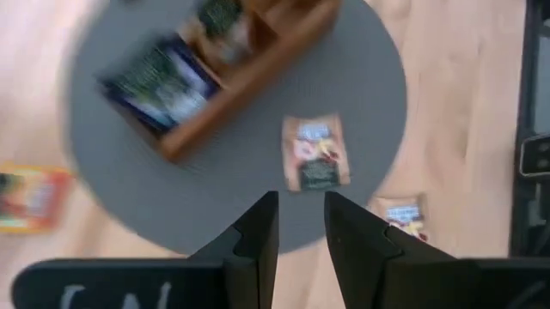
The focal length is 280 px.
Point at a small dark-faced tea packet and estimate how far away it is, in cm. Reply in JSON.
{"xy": [161, 85], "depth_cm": 22.8}
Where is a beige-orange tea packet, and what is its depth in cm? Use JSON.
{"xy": [315, 164], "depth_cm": 29.1}
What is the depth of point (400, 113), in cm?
31.5
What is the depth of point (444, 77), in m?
0.331
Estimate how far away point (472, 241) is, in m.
0.290
